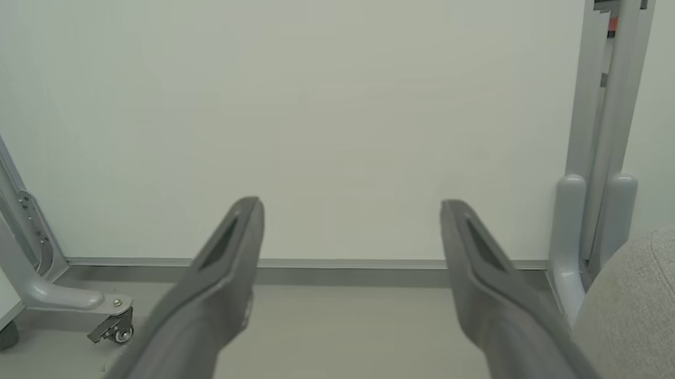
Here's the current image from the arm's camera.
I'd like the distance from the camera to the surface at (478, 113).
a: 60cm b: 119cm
a

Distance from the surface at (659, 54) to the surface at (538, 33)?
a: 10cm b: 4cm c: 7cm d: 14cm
d

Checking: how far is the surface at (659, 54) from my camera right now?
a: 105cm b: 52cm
b

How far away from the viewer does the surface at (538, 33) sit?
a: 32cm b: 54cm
b

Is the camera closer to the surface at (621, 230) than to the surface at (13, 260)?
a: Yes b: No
a

